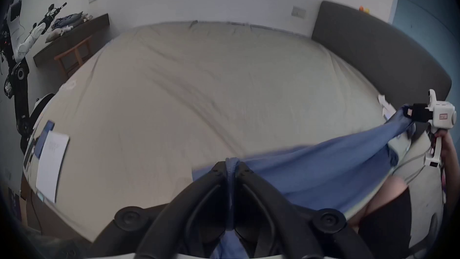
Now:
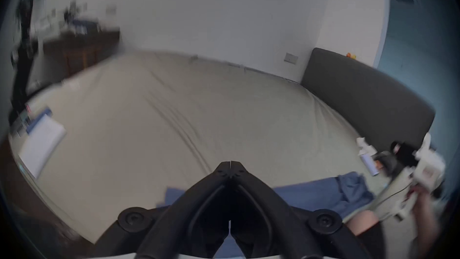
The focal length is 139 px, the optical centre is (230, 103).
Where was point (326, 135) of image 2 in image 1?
[347, 93]
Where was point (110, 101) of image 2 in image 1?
[111, 89]
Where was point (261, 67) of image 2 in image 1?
[268, 24]
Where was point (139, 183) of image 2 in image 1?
[158, 178]
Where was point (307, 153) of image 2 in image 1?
[332, 115]
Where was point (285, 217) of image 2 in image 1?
on the gripper
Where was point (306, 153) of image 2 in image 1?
[331, 114]
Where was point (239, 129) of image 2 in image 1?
[259, 93]
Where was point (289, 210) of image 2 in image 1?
on the gripper
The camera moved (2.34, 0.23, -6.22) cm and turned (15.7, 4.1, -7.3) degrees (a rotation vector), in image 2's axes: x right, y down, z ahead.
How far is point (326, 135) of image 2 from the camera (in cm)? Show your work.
In image 1: (347, 93)
Lens distortion: too large to triangulate
Depth by eye ≈ 60.1 cm
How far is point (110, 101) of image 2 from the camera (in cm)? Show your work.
In image 1: (111, 89)
Lens distortion: too large to triangulate
Depth by eye ≈ 40.6 cm
